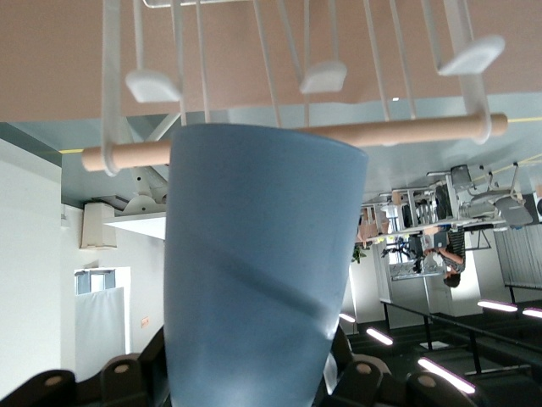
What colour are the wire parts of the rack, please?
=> White
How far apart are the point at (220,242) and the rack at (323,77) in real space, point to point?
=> 13.4 cm.
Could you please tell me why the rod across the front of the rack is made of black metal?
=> It isn't; it looks like light wood.
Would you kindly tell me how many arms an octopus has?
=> Eight
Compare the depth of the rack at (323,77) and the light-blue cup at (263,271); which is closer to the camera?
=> The light-blue cup.
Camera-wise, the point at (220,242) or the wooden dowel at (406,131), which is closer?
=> The point at (220,242).
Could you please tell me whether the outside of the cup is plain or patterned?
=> Plain
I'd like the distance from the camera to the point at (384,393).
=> 10.4 cm.
